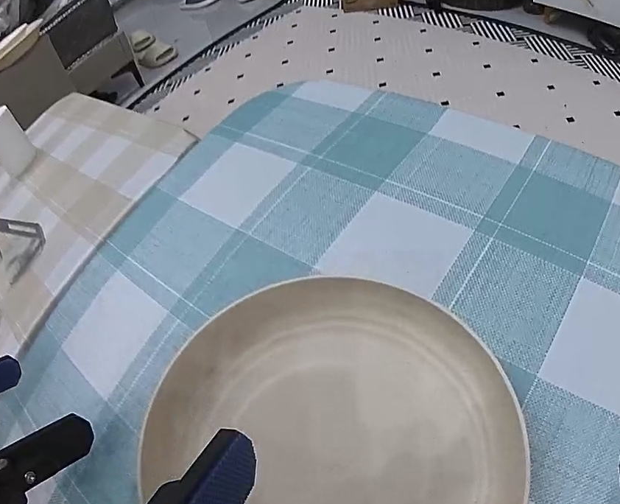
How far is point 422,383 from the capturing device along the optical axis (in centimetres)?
26.4

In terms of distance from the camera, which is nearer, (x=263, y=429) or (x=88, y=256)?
(x=263, y=429)

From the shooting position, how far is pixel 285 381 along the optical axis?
10.99 inches

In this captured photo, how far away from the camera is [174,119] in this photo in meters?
1.582

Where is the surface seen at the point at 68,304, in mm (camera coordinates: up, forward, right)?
(-41, 402, -245)

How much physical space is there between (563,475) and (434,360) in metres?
0.108

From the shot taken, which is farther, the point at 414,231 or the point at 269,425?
the point at 414,231

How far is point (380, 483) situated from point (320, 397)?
0.065 m

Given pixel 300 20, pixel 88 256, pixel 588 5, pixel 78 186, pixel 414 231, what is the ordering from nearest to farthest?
pixel 414 231 < pixel 88 256 < pixel 78 186 < pixel 588 5 < pixel 300 20

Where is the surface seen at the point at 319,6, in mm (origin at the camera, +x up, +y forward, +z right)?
(1125, 1874, -29)

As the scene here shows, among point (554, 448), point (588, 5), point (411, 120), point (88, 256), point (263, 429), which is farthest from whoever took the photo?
point (588, 5)

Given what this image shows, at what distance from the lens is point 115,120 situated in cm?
80.5

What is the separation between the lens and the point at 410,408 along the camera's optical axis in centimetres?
25.8

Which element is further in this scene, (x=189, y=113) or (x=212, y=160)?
(x=189, y=113)

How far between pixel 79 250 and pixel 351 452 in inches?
20.84

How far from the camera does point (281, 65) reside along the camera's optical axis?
5.238 ft

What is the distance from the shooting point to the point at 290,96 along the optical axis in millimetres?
490

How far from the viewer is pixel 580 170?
335 millimetres

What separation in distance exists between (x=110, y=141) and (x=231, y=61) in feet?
3.676

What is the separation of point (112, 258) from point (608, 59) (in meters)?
1.624

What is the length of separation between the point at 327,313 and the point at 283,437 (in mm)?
83

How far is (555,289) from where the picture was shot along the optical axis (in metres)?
0.279

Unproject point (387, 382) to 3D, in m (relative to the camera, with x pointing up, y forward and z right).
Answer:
(-0.080, 0.269, 0.047)
